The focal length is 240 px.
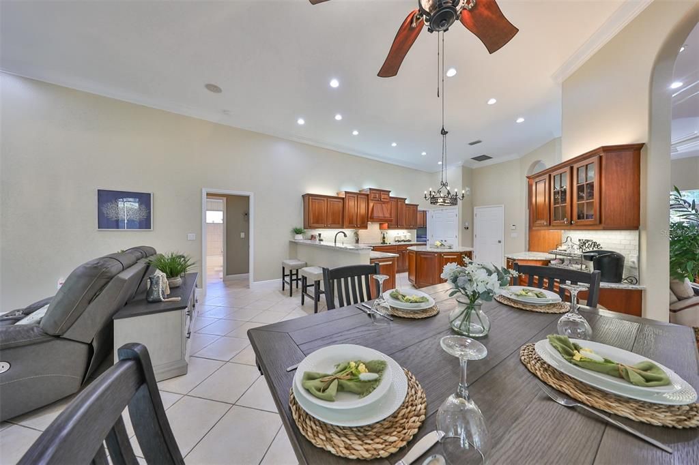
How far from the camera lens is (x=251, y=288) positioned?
510 centimetres

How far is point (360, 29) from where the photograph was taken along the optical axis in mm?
2684

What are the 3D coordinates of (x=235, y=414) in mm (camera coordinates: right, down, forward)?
(-837, 1336, 1724)

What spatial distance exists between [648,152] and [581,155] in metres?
0.66

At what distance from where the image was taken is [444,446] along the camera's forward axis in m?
0.59

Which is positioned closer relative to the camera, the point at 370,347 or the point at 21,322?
the point at 370,347

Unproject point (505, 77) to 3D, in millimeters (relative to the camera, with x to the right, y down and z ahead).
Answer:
(2287, -2277, 3453)

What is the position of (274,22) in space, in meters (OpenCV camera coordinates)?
(-0.83, -2.33, 2.62)

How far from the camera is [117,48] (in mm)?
2941

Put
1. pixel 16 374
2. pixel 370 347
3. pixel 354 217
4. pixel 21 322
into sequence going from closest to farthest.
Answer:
1. pixel 370 347
2. pixel 16 374
3. pixel 21 322
4. pixel 354 217

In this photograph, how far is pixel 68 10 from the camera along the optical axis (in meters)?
2.49

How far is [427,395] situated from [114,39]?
4673mm

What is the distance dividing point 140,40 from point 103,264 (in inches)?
112

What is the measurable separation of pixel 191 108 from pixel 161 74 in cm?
95

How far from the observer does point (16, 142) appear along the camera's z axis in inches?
132

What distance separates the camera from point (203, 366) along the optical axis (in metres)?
2.27

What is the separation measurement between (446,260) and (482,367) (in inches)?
172

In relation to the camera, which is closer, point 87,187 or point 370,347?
point 370,347

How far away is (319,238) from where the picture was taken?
586 cm

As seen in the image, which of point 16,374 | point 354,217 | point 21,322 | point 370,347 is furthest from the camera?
point 354,217

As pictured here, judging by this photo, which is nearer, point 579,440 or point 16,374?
point 579,440

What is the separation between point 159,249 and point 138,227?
0.49 meters

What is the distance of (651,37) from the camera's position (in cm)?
229
